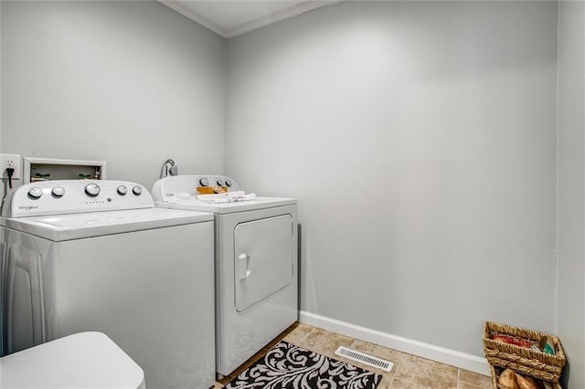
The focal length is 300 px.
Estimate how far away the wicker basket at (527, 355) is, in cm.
138.4
